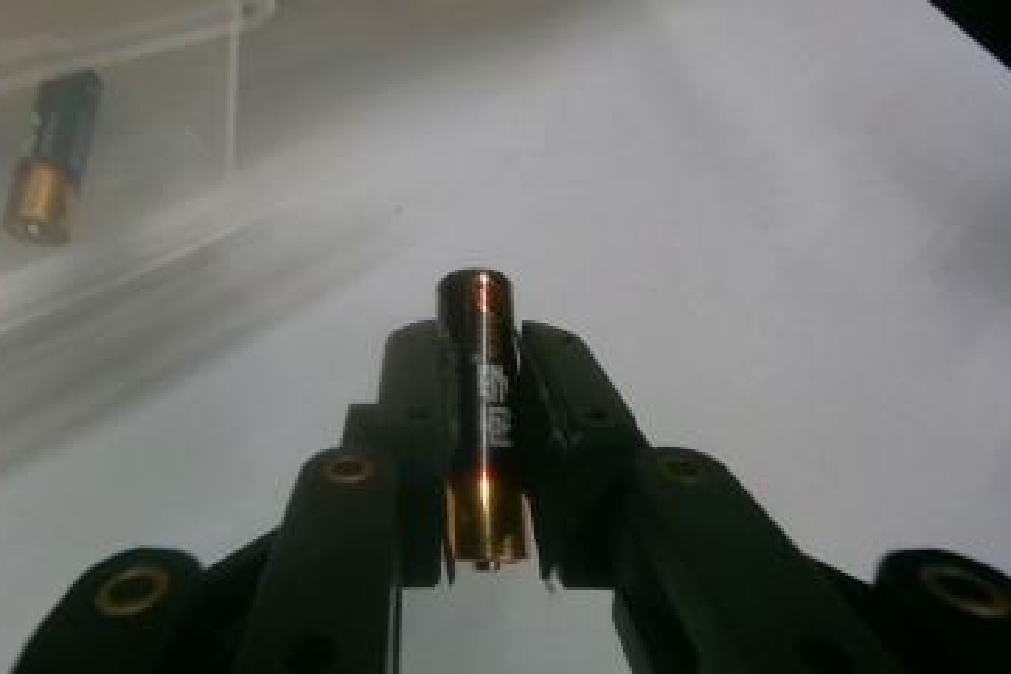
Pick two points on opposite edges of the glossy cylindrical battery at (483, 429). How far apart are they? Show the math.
Actual size ≈ 4.4 cm
Edges: (477, 270), (489, 567)
Apparent size = √((489 - 477)² + (567 - 270)²) = 297 px
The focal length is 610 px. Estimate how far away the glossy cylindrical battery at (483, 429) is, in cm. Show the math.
Depth = focal length × actual size / apparent size = 610 × 4.4 / 297 = 9.0 cm
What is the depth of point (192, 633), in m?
0.06
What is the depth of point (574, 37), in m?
0.28
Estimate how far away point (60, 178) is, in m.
0.14
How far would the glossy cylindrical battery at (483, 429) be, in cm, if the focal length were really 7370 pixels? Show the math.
Depth = focal length × actual size / apparent size = 7370 × 4.4 / 297 = 109.2 cm
